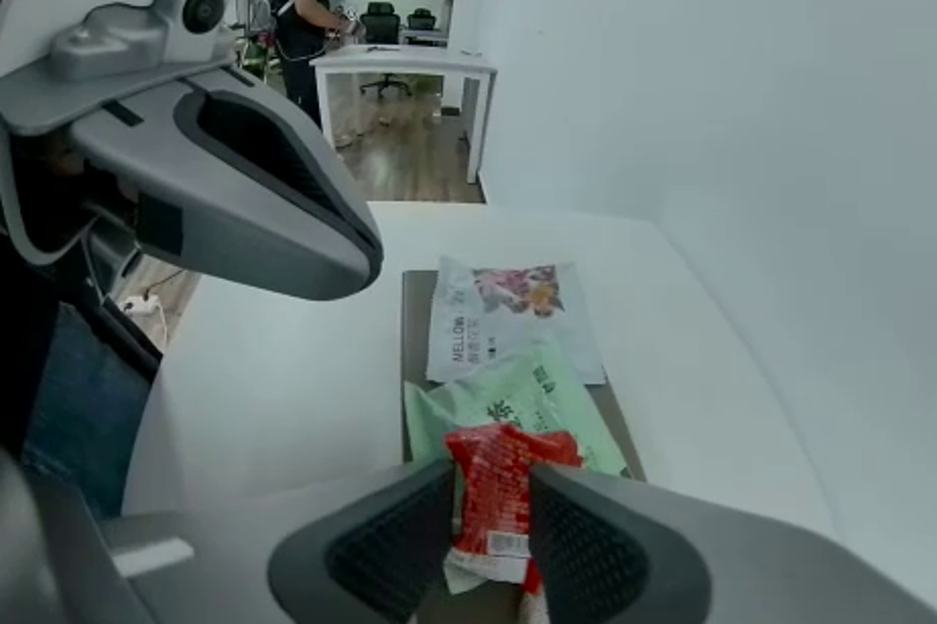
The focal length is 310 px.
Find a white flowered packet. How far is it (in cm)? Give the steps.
Pixel: (511, 316)
Opposite edges: (431, 320), (590, 320)
Apparent size = 590 - 431 = 159 px
Physical size ≈ 9.6 cm
Distance = focal length * physical size / apparent size = 310 * 9.6 / 159 = 18.7 cm
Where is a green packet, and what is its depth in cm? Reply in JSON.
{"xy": [515, 403], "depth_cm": 14.3}
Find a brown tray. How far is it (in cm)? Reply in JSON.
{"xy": [415, 334], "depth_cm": 16.7}
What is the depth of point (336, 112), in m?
2.591
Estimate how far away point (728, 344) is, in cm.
31.1
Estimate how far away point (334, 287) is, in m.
0.095
